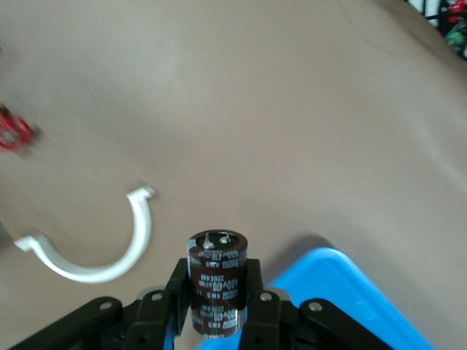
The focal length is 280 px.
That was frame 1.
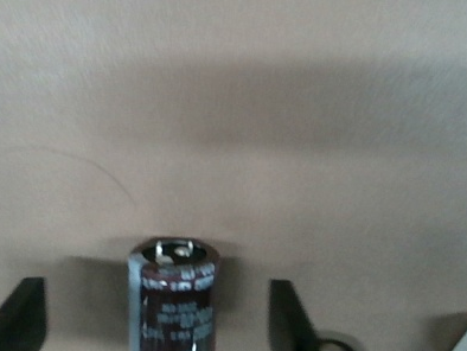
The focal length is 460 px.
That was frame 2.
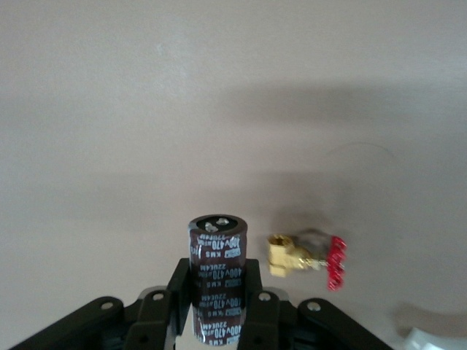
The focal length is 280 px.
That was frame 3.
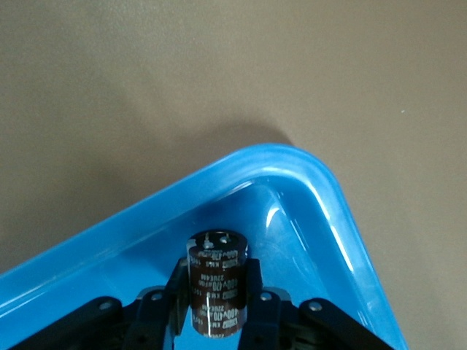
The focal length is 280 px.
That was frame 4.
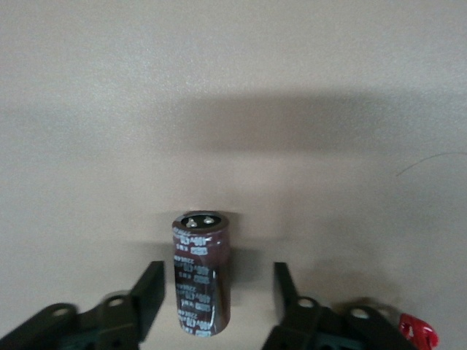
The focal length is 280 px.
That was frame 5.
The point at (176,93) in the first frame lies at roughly 14.8 inches from the camera.
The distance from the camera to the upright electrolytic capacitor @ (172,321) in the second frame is 5.7 inches.
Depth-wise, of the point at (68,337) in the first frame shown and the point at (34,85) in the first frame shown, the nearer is the point at (68,337) in the first frame shown.
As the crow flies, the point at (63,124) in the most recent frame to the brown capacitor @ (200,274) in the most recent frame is 4.4 inches.
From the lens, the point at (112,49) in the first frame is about 14.7 inches away.
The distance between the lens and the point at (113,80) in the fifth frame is 5.9 inches.
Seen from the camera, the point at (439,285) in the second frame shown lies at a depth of 7.0 inches.
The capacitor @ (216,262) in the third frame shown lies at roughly 5.2 inches from the camera.
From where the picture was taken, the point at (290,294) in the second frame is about 5.8 inches away.
